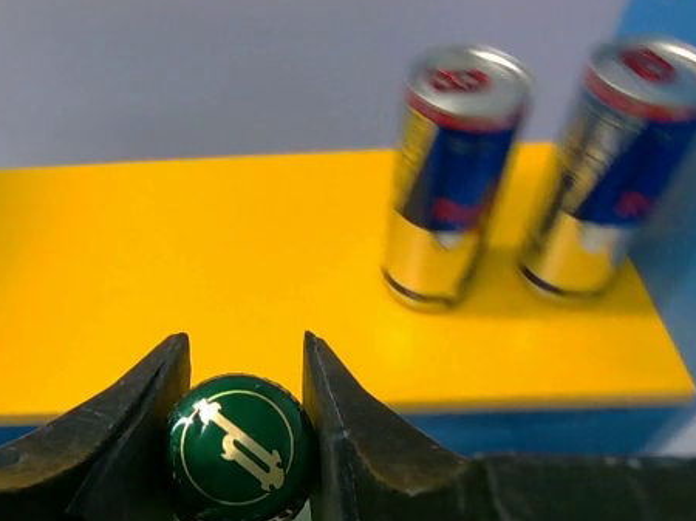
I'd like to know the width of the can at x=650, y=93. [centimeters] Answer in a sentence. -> The can at x=650, y=93 measures 5.0 centimeters across.
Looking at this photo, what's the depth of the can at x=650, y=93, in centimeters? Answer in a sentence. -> The can at x=650, y=93 sits 25.0 centimeters from the camera.
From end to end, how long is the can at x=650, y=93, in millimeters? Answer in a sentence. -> From one end to the other, the can at x=650, y=93 is roughly 137 millimeters.
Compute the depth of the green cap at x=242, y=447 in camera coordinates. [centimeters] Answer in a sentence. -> The z-distance from the camera to the green cap at x=242, y=447 is 9.9 centimeters.
